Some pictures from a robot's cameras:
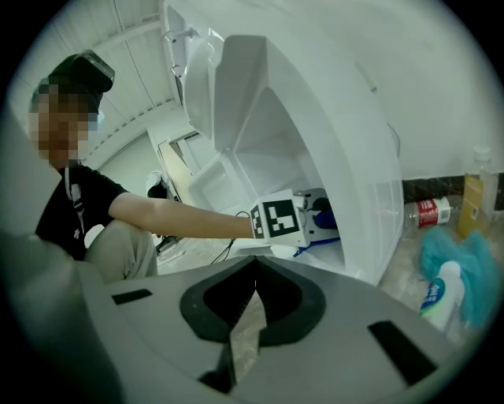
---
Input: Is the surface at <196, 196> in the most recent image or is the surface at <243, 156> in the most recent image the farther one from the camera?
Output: Ranking the surface at <196, 196> in the most recent image and the surface at <243, 156> in the most recent image by depth, the farther comes out as the surface at <196, 196> in the most recent image.
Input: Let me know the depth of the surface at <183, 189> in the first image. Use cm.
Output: The estimated depth of the surface at <183, 189> in the first image from the camera is 200.6 cm.
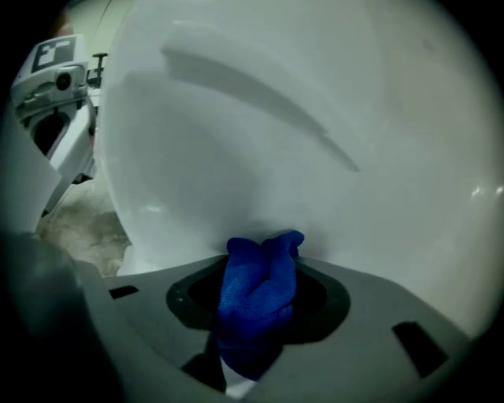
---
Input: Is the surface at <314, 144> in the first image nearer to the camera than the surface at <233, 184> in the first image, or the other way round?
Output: Of the surface at <233, 184> in the first image and the surface at <314, 144> in the first image, nearest the camera position is the surface at <314, 144> in the first image.
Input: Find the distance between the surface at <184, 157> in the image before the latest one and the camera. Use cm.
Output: The distance between the lens and the surface at <184, 157> in the image before the latest one is 69.4 cm.
